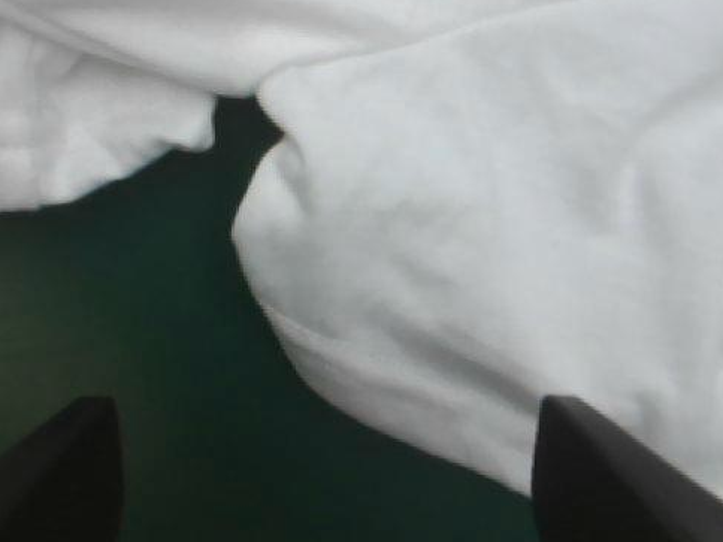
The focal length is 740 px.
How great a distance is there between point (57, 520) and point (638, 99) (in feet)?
0.45

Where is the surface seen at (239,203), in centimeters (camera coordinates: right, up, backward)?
(-2.6, 1.4, -15.6)

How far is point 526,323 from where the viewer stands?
164 millimetres

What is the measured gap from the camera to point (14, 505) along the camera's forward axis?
0.08 meters

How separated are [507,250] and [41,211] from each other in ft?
0.33

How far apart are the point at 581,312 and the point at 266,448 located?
78 mm

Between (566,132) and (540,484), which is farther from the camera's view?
(566,132)

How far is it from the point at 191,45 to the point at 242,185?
3.0cm

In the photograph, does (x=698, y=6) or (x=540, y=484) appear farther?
(x=698, y=6)

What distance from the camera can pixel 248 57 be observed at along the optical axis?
148mm

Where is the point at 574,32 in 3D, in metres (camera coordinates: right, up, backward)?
(0.045, 0.050, -0.157)

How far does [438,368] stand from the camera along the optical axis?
6.53 inches

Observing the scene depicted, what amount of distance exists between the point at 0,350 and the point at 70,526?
72 millimetres

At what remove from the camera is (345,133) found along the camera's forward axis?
0.503 ft

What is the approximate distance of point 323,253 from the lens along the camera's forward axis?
15.7 cm

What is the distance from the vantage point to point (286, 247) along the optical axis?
0.16m

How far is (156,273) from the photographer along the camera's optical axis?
0.513 feet

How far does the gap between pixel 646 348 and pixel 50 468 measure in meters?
0.13

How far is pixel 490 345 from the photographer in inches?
6.37

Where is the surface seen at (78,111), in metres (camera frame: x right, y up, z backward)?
(-0.058, 0.033, -0.148)
